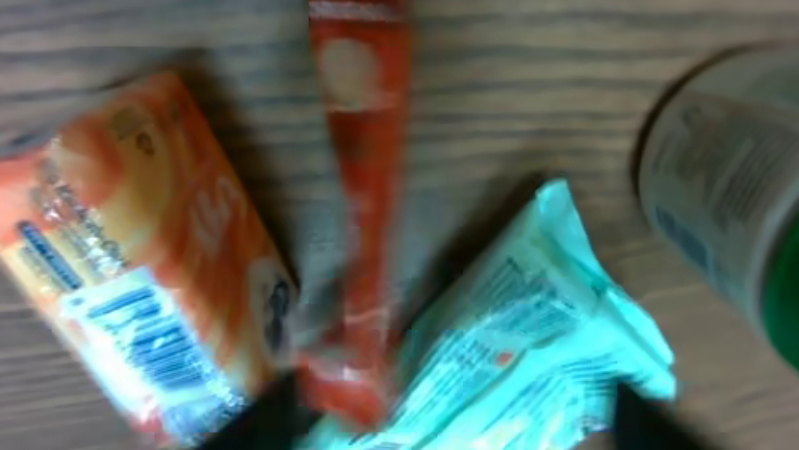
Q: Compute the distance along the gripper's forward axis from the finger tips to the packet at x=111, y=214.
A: 0.009 meters
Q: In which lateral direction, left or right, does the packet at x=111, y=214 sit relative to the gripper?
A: Left
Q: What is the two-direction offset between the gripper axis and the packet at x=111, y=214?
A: Left 0.060 meters, up 0.032 meters
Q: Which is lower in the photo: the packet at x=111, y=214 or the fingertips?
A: The fingertips
